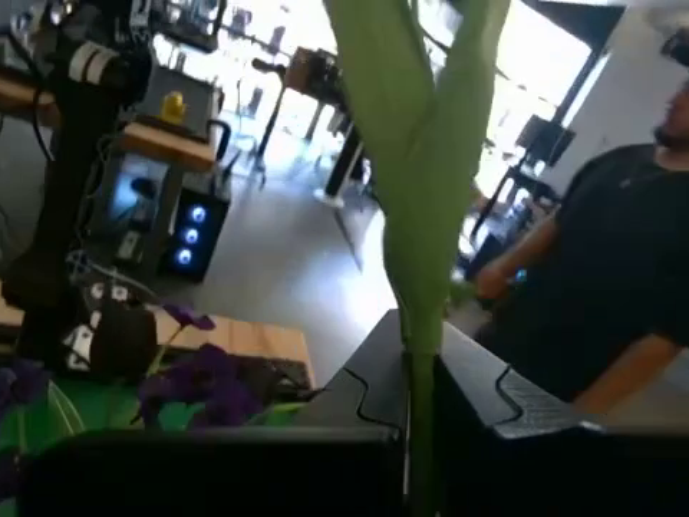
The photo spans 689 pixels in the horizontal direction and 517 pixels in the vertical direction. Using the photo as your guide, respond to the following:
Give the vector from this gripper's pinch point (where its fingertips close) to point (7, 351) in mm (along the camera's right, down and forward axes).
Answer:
(-455, 103, 524)

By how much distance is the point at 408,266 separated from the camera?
0.087 meters

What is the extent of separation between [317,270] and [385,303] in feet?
1.560

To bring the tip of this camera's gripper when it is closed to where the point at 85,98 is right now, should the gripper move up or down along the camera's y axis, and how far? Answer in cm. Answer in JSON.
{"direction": "up", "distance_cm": 18.2}

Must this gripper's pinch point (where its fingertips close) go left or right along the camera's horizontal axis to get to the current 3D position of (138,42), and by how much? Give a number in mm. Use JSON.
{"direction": "left", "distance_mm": 233}

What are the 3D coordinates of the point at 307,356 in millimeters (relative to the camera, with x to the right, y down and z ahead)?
(-64, 177, 849)

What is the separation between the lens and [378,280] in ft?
10.440

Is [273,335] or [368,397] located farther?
[273,335]

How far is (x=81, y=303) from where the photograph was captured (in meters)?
0.594

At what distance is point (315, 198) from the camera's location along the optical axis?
402.3 centimetres

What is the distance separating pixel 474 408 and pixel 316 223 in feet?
11.594

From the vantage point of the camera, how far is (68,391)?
2.062 feet

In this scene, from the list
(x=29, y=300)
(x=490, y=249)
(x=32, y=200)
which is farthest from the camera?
(x=490, y=249)

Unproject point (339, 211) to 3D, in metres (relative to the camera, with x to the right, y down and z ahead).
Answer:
(-0.036, -0.398, 3.987)

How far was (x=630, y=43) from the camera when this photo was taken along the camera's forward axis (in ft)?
14.145

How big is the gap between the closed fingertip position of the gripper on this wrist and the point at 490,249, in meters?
3.630

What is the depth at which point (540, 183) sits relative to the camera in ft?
12.344

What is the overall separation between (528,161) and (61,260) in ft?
12.595

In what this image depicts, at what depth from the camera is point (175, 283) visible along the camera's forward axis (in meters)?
2.282

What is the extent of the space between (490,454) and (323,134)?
431.3 centimetres

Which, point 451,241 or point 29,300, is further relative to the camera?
point 29,300

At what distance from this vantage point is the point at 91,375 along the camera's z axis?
65.2cm

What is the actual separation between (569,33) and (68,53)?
16.553 feet

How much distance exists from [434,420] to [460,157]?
0.156 feet

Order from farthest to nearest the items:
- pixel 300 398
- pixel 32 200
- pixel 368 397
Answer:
pixel 32 200 → pixel 300 398 → pixel 368 397

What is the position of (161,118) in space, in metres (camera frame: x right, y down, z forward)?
(-0.627, -0.483, 1.639)

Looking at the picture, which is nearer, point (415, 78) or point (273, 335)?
point (415, 78)
